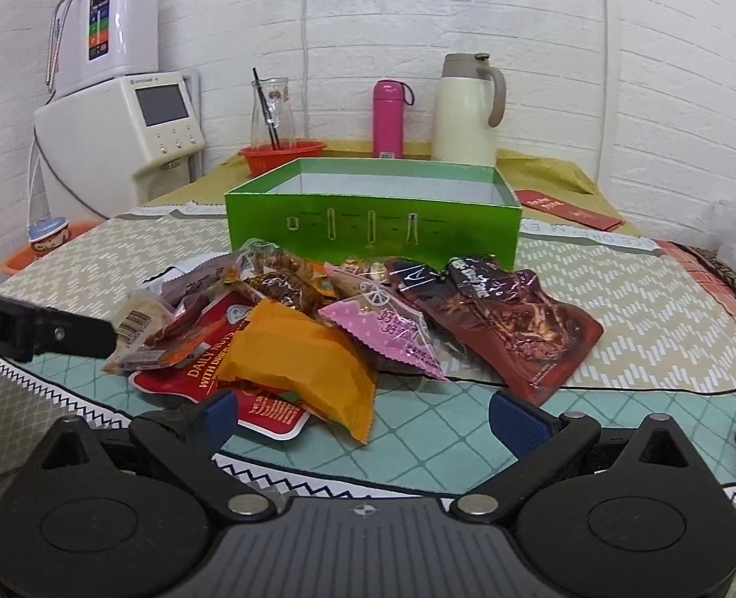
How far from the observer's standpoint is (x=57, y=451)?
0.060 metres

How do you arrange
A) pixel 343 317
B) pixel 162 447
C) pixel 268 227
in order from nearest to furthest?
pixel 162 447, pixel 343 317, pixel 268 227

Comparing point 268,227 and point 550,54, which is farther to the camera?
point 550,54

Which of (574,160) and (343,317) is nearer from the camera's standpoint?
(343,317)

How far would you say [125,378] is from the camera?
0.220 metres

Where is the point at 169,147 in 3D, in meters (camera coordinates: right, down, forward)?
(-0.443, -0.338, 0.744)

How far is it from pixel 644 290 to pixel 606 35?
654 mm

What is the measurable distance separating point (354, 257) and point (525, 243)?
0.207m

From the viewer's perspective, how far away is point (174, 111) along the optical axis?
30.18 inches

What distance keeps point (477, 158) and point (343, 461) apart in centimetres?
64.7

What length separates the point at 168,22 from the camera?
29.11 inches

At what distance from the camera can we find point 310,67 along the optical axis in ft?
2.498

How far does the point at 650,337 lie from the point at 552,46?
0.696m

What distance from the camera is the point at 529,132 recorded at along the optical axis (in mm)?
734

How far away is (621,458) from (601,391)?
0.174m

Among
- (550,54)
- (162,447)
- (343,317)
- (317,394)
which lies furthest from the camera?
(550,54)

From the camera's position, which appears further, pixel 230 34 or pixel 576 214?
pixel 230 34

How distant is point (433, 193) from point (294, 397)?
0.399 m

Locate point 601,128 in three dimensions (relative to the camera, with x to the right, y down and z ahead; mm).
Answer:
(509, -372, 685)

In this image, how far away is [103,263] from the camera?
38.7cm

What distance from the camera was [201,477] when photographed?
2.42 inches

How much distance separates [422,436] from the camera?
0.622 feet

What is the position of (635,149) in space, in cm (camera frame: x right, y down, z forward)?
(59.8, -33.4, 67.9)
